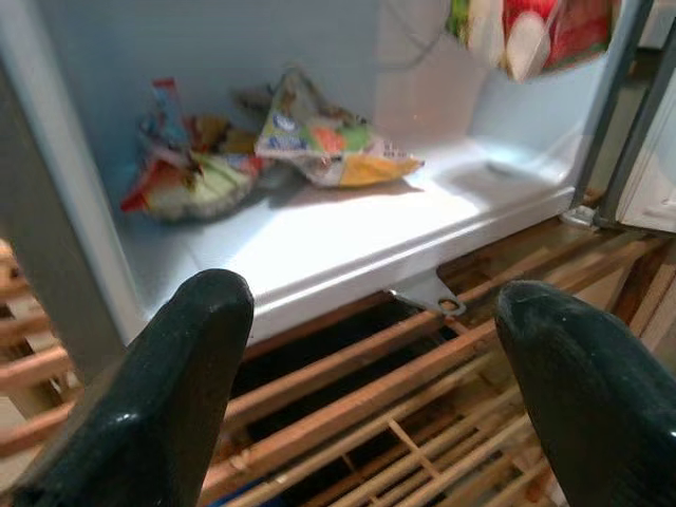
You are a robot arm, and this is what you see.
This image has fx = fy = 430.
Q1. Check whether the distance from the camera to the point at (245, 129) exceeds 200 mm.
A1. yes

Q2. Of the point at (507, 229) and the point at (31, 330), which one is farther from the camera?
A2. the point at (507, 229)

Q3. Tell me how far into the scene the point at (296, 264) sits, measured from the camera.
A3. 272 mm

Q4. How far into the scene is the point at (624, 32), counting from the camera?
A4. 314 mm

